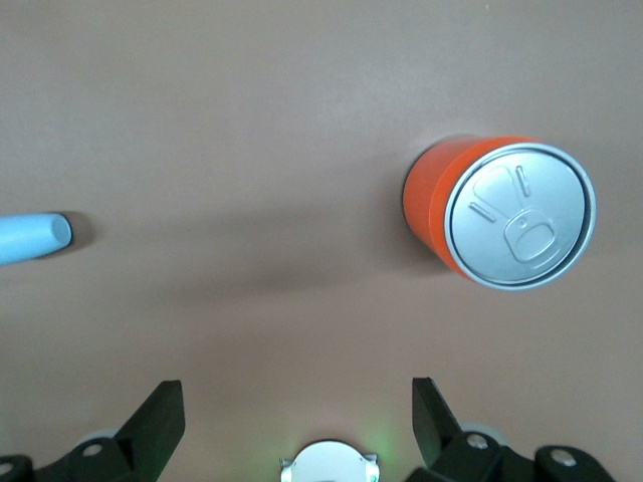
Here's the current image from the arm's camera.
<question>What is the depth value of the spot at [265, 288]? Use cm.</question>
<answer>66.1 cm</answer>
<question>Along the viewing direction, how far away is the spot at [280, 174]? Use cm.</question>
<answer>61.4 cm</answer>
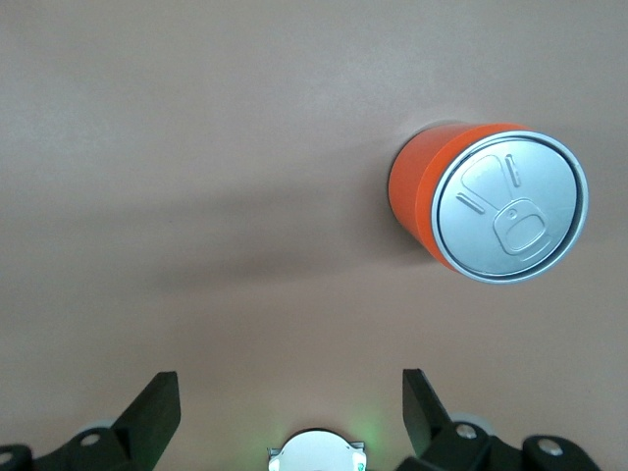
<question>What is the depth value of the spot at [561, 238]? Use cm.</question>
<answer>40.8 cm</answer>
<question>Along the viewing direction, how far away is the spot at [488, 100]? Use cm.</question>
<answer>55.6 cm</answer>
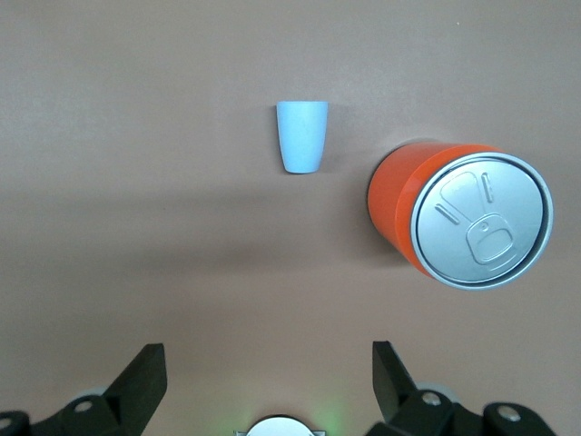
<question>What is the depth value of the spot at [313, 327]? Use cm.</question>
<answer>65.6 cm</answer>
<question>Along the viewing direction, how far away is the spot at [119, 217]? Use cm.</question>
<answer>61.0 cm</answer>
